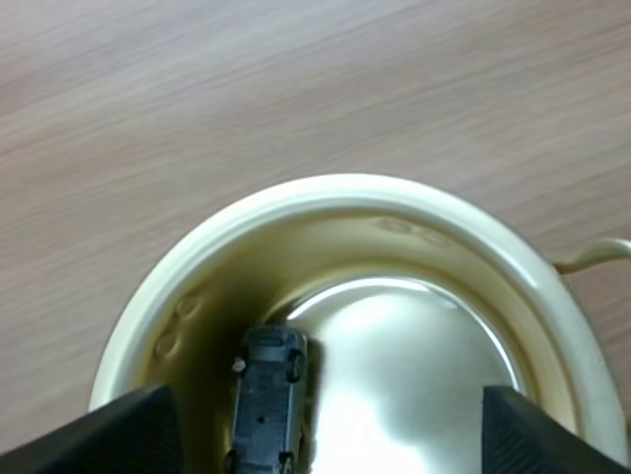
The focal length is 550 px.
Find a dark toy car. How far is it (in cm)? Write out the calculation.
Location: (268, 408)
Edge pixels: (234, 409), (303, 415)
Apparent size = sqrt((303 - 234)**2 + (415 - 409)**2) = 69 px
True size ~ 2.8 cm
Depth = focal length * true size / apparent size = 550 * 2.8 / 69 = 22.3 cm
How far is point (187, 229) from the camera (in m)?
0.260
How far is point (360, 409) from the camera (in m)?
0.226
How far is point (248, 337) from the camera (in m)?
0.224
